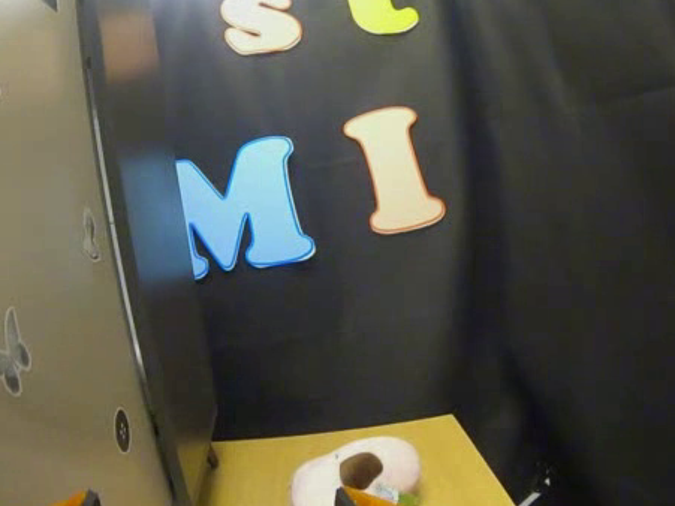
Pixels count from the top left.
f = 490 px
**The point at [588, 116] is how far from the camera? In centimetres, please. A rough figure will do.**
77 centimetres

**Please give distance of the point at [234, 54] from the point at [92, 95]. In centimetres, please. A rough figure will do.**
72 centimetres

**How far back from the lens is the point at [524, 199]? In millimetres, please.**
935 millimetres

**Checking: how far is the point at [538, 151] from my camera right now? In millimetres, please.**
898 millimetres

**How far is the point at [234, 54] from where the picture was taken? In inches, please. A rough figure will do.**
40 inches

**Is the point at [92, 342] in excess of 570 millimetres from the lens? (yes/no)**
no

